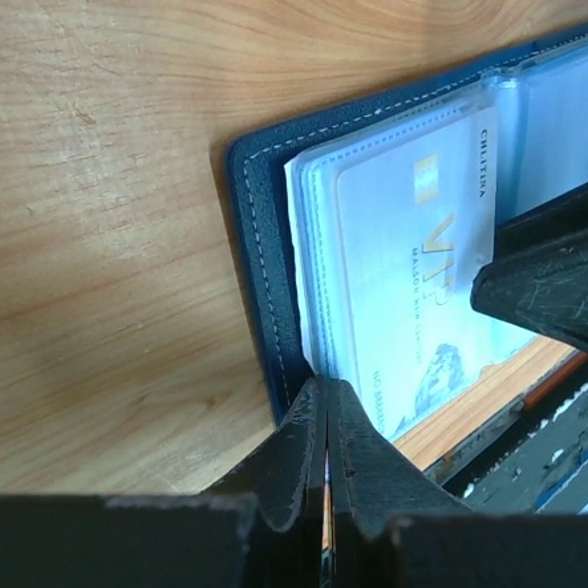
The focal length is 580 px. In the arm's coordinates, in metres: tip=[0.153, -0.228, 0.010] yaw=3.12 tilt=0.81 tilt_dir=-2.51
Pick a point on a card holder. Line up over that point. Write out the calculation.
Card holder: at (270, 146)
Spot straight below the gripper: (312, 381)
Offset right in the image ≈ -0.015 m
Offset up in the image ≈ 0.063 m
Image right, in the arm's axes = (cos(yaw), sin(yaw)) = (cos(3.12), sin(3.12)) = (-1.000, 0.022)
Image up, in the arm's axes = (-sin(yaw), cos(yaw)) = (-0.022, -1.000)
Move = offset right · image right + offset up · image up = -0.015 · (-1.000, 0.022) + 0.063 · (-0.022, -1.000) = (0.014, -0.063) m
New position = tip + move = (0.153, -0.228) + (0.014, -0.063) = (0.167, -0.291) m
Length of the move = √(0.014² + (-0.063)²) = 0.065 m
Lined up already (within 0.02 m)? 0.065 ≥ 0.02, so no
